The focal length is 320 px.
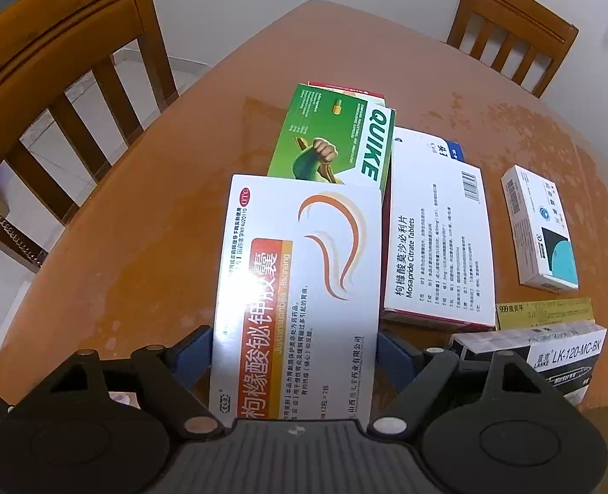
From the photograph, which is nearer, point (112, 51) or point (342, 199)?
point (342, 199)

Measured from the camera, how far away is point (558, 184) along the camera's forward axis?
29.9 cm

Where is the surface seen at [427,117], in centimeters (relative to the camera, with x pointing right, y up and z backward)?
(12.9, 13.5, -29.8)

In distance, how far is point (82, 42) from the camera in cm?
27.5

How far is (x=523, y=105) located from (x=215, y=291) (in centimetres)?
48.8

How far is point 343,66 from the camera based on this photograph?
0.32m

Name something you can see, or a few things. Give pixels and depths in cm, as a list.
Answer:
- green box (337, 139): 20.4 cm
- white tablet box (439, 238): 18.3 cm

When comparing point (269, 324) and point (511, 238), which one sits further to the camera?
point (511, 238)

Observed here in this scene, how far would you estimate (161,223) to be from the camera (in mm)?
208

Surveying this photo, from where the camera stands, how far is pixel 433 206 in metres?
0.19

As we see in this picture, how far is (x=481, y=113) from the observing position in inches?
12.74

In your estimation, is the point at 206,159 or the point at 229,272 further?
the point at 206,159

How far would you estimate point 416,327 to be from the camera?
18.5 centimetres

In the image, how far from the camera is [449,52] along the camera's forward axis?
0.39m

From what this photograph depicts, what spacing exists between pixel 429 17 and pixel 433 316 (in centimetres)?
102.0

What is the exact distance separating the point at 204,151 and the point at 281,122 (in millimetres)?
71

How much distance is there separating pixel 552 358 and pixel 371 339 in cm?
13.0

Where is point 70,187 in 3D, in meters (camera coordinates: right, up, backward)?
(-0.892, 0.241, -0.983)
